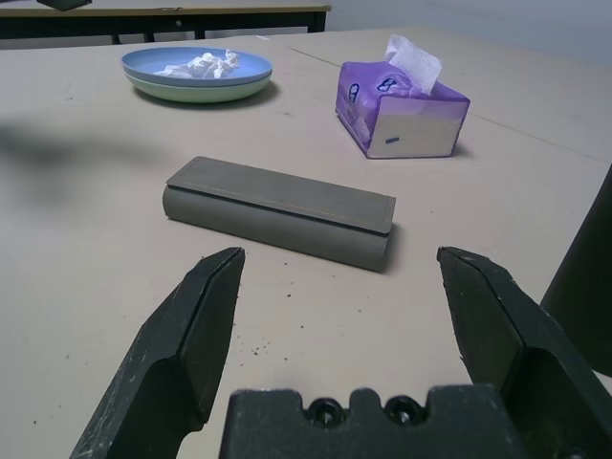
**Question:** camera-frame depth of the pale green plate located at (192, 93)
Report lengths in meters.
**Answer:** 0.425m.

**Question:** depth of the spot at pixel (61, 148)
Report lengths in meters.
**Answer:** 0.329m.

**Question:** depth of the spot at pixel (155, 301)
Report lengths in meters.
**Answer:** 0.199m.

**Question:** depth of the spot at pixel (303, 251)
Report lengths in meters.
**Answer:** 0.242m.

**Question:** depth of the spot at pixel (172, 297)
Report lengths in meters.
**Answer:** 0.093m.

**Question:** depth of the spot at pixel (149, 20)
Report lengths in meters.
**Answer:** 1.082m.

